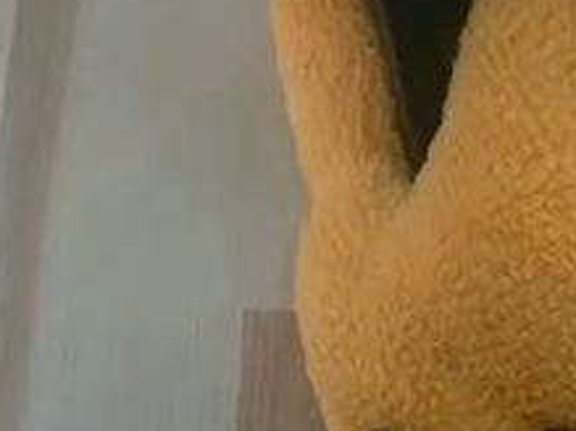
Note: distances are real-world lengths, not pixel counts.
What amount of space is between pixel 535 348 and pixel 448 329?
1.0 cm

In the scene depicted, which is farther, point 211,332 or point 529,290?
point 211,332

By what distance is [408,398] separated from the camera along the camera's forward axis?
99 mm

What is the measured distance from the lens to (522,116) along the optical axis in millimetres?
100

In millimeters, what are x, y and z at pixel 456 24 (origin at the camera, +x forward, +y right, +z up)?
(106, 21, 23)

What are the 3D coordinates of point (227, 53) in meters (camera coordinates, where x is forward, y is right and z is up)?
(0.135, -0.009, 0.024)

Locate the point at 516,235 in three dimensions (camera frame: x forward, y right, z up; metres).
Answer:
(0.096, 0.026, -0.002)

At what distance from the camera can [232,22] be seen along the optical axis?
5.35 inches

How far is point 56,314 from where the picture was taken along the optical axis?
131 mm

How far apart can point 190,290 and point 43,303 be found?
0.023m

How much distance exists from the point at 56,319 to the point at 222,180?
0.105 feet

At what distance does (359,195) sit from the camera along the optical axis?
10.8 centimetres

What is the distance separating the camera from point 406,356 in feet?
0.326

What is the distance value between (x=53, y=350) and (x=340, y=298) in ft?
0.158

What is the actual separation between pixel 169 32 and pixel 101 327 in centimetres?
4.6

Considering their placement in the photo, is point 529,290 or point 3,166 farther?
point 3,166

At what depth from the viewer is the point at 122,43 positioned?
14.0cm

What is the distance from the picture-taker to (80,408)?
0.126 meters

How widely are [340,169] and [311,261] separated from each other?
0.040ft

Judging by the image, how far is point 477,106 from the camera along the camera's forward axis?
0.102m
